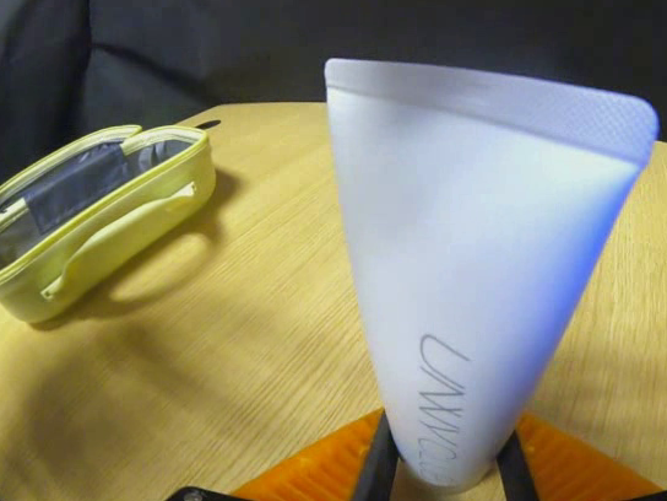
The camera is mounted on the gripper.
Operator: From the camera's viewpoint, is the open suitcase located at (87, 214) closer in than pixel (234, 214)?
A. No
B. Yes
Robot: B
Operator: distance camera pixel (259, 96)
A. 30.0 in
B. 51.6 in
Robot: A
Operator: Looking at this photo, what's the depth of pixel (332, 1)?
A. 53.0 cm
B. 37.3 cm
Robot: A
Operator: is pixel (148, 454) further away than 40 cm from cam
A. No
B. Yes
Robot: A
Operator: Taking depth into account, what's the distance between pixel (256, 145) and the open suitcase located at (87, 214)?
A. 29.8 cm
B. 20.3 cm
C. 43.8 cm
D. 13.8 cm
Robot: A
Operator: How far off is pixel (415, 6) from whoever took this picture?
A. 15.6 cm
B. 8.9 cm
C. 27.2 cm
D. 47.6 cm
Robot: D
